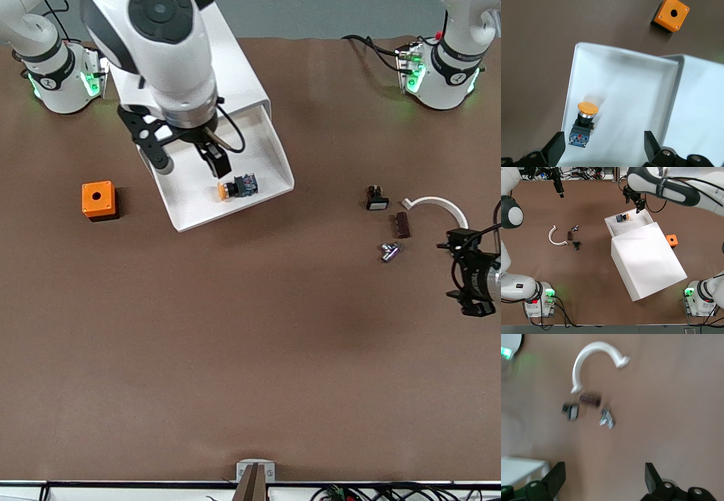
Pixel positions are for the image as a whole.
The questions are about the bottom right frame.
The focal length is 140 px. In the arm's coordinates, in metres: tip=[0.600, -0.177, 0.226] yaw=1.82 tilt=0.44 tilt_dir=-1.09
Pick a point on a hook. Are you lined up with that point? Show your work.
Hook: at (596, 346)
Spot straight below the gripper: (645, 426)
Gap right in the image ~ -0.135 m
Gap up in the image ~ 0.219 m
Image right, in the arm's axes = (cos(yaw), sin(yaw)) = (cos(1.82), sin(1.82)) = (-0.247, 0.969)
Image up, in the arm's axes = (-sin(yaw), cos(yaw)) = (-0.969, -0.247)
Move = gap right * image right + gap up * image up = -0.135 * (-0.247, 0.969) + 0.219 * (-0.969, -0.247) = (-0.179, -0.185) m
New position = tip + move = (0.600, -0.177) + (-0.179, -0.185) = (0.421, -0.362) m
Distance to move = sqrt((-0.179)**2 + (-0.185)**2) = 0.257 m
Lined up (within 0.02 m)? 0.257 >= 0.02, so no
